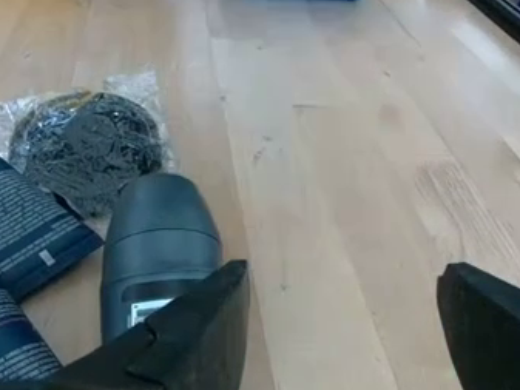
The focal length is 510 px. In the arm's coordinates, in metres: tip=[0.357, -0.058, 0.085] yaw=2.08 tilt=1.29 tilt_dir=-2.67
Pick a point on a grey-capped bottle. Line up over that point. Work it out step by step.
Grey-capped bottle: pixel (156, 261)
Going straight down, the gripper lands: below the image
Gap right in the image: about -0.051 m
Gap up in the image: about 0.047 m
Image right, in the arm's axes = (cos(yaw), sin(yaw)) = (cos(2.08), sin(2.08)) = (-0.487, 0.873)
Image up, in the arm's axes = (-sin(yaw), cos(yaw)) = (-0.873, -0.487)
Move = gap right * image right + gap up * image up = -0.051 * (-0.487, 0.873) + 0.047 * (-0.873, -0.487) = (-0.016, -0.067) m
New position = tip + move = (0.357, -0.058) + (-0.016, -0.067) = (0.341, -0.125) m
Distance to move = sqrt((-0.016)^2 + (-0.067)^2) = 0.069 m
Lined up already (within 0.02 m)? 0.069 >= 0.02, so no
